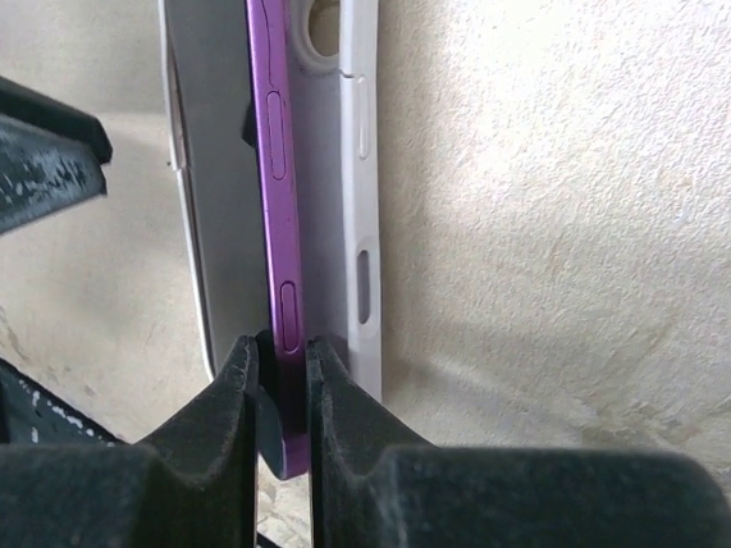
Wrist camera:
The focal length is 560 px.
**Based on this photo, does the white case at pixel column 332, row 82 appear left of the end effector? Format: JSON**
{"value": false}

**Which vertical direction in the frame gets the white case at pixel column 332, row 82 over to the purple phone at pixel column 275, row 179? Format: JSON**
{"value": "down"}

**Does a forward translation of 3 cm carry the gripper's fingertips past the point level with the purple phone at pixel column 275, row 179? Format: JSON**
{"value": true}

